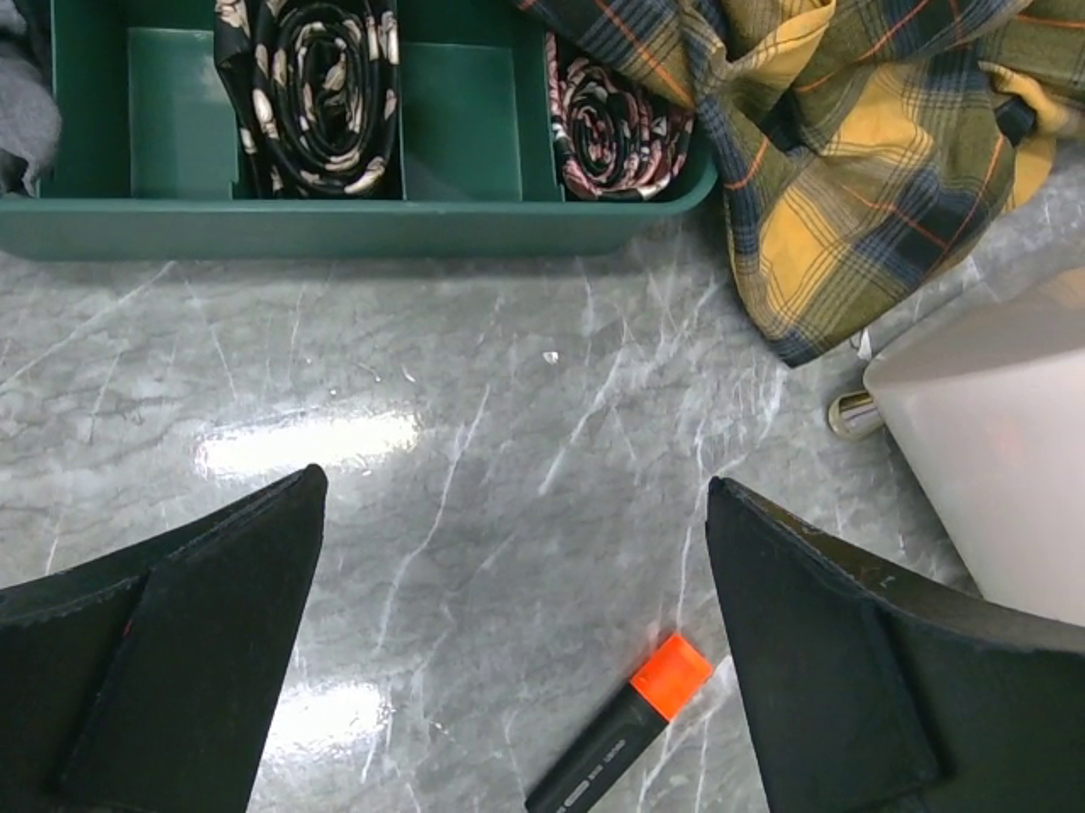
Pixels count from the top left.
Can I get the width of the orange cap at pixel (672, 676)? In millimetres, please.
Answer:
32 mm, roughly.
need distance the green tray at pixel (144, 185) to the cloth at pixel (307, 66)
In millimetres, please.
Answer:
92 mm
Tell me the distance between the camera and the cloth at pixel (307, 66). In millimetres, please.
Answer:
It's roughly 275 mm from the lens.
